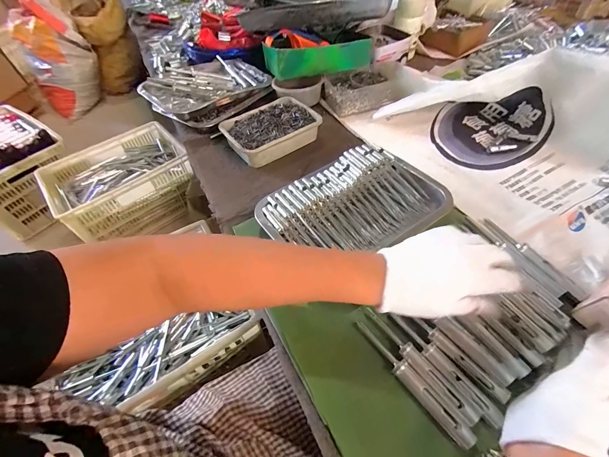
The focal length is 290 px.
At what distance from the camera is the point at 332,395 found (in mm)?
307

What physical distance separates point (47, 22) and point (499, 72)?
1824 millimetres

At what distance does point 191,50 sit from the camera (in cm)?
74.2

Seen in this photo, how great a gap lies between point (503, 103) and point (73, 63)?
6.069 feet

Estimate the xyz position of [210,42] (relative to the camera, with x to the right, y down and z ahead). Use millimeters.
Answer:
(-219, -434, 681)

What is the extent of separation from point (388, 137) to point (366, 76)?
15.9 centimetres

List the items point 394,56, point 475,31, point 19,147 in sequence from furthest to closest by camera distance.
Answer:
point 19,147
point 475,31
point 394,56

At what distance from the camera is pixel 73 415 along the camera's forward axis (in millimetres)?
178

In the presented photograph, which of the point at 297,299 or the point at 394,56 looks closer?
the point at 297,299

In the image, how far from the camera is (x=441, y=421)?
28.0 cm

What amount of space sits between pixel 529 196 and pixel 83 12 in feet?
7.335

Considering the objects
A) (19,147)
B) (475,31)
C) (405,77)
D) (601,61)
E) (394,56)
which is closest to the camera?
(601,61)

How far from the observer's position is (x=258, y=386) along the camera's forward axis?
0.457 meters

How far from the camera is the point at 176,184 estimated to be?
3.603ft

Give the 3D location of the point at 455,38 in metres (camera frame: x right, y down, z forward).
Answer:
(0.401, -0.506, 0.778)

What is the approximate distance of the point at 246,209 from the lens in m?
0.476

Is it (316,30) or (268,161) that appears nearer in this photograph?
(268,161)

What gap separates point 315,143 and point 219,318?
479 mm

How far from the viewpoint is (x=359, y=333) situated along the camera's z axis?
0.346 m

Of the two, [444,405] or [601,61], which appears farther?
[601,61]

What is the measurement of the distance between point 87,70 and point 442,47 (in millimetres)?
1645

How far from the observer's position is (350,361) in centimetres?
33.0

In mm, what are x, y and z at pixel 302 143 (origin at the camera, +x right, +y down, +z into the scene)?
(-3, -164, 566)
